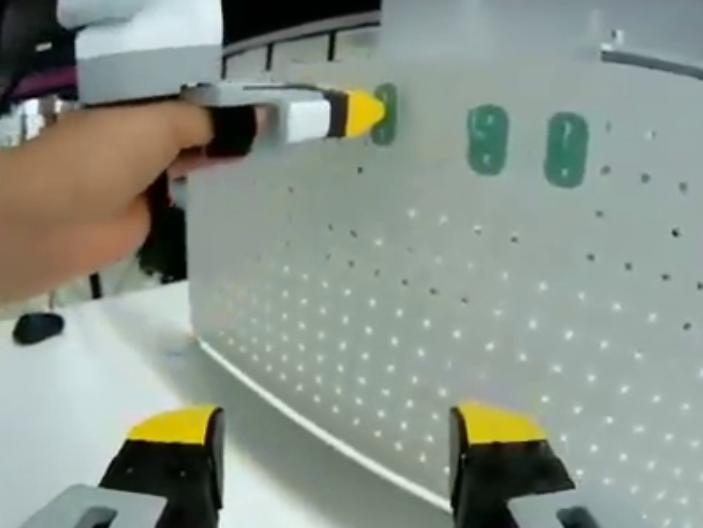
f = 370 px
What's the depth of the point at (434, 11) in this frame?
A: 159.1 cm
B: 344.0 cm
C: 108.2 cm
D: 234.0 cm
D
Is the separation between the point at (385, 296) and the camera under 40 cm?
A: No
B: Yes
B
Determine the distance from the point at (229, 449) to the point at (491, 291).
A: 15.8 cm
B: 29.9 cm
B
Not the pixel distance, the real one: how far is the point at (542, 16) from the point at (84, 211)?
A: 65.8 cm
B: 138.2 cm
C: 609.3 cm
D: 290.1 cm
D
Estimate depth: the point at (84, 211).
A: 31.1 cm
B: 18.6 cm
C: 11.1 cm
C
